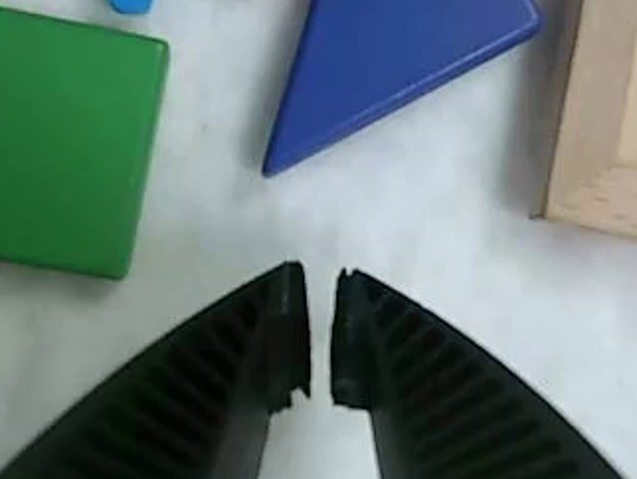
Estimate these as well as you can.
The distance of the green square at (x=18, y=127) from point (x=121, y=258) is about one inch.
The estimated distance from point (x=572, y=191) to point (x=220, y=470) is three inches.
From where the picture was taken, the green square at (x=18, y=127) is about six inches away.
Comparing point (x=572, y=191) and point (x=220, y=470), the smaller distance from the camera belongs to point (x=220, y=470).
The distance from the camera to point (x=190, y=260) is six inches.
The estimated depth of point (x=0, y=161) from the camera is six inches.
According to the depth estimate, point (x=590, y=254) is six inches from the camera.
